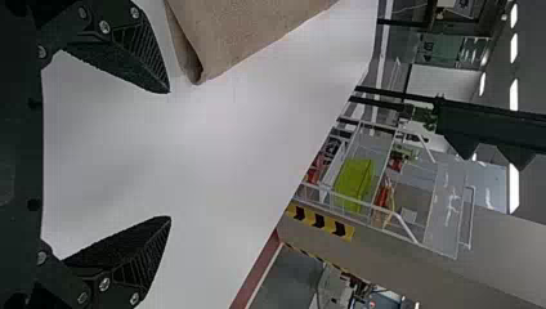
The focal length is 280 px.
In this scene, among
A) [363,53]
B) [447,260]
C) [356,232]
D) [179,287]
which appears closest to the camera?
[179,287]

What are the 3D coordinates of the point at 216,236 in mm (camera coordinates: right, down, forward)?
(-98, 135, 456)

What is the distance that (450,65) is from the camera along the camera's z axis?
781.3cm

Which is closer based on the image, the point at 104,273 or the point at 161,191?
the point at 104,273

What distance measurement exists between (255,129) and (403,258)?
2.170m

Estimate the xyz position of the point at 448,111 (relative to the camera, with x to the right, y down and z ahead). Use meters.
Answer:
(1.302, -0.319, 2.107)

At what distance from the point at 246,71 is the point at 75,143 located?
9.74 inches

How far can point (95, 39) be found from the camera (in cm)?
12.8

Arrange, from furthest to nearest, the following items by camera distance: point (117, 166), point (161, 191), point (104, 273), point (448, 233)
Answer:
1. point (448, 233)
2. point (161, 191)
3. point (117, 166)
4. point (104, 273)

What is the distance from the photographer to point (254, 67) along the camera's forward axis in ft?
1.390

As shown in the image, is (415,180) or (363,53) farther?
(415,180)

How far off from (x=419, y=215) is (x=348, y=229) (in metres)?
0.604

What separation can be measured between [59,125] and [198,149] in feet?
0.539

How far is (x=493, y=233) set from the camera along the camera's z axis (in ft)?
7.060

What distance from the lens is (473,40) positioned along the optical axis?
23.491ft

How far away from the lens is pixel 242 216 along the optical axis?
0.519 m

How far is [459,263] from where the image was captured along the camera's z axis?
2.034 metres

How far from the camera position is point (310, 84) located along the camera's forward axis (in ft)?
2.113

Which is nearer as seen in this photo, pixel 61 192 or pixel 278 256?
pixel 61 192

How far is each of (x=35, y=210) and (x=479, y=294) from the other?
266.3cm

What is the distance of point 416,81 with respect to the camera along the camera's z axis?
8313 millimetres

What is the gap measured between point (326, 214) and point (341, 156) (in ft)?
1.707

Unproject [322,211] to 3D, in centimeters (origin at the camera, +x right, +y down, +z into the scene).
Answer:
(39.5, 51.0, 244.1)
